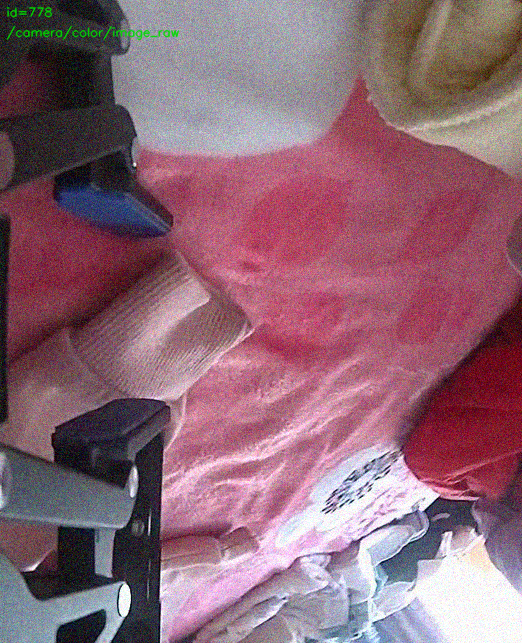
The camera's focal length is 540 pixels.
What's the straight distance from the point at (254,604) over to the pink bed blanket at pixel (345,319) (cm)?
54.0 cm.
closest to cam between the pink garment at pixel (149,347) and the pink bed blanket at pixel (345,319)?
The pink garment.
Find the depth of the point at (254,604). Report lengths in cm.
64.6 cm.
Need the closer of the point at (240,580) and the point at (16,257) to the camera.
The point at (16,257).
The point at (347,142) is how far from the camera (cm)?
17.2 cm.
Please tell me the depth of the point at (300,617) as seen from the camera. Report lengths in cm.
73.7 cm.
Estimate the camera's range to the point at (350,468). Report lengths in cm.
46.8 cm.
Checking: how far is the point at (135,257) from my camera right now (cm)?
16.2 cm.
